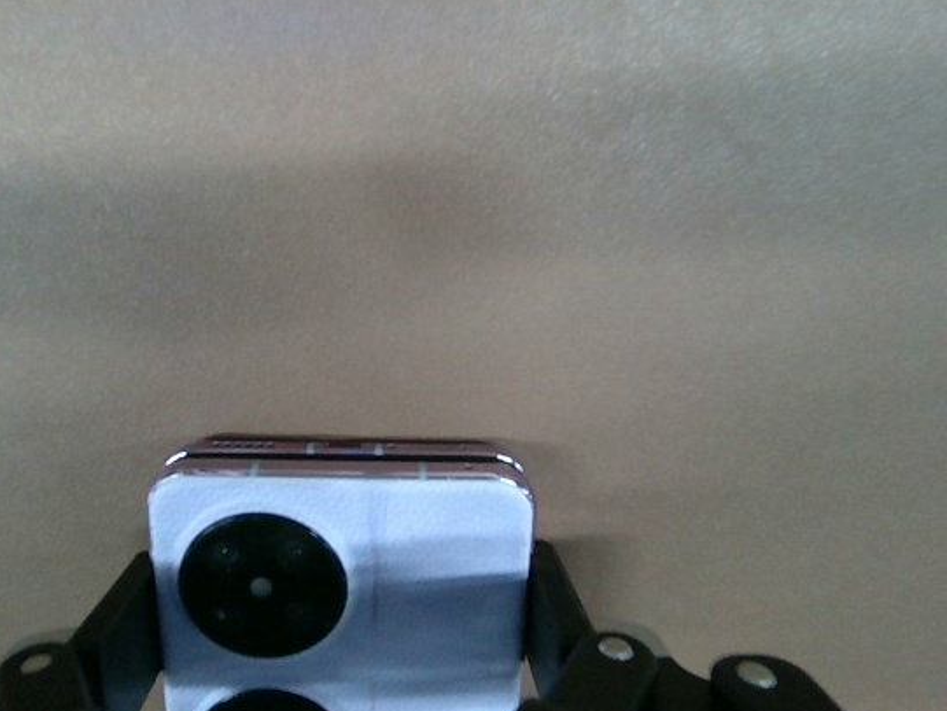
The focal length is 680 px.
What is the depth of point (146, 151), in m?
0.122
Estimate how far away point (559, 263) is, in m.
0.126
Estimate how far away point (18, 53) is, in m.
0.119
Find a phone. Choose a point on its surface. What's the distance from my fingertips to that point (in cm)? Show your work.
Where the fingertips would meet: pixel (346, 566), depth ≈ 16.4 cm
Phone: pixel (342, 578), depth ≈ 12.2 cm
Ahead = object depth − fingertip depth = 12.2 − 16.4 = -4.2 cm
Right of the fingertips ≈ 0.2 cm
Down from the fingertips ≈ -1.3 cm
Distance = √(ahead² + right² + down²) = √((-4.2)² + 0.2² + (-1.3)²) = 4.4 cm
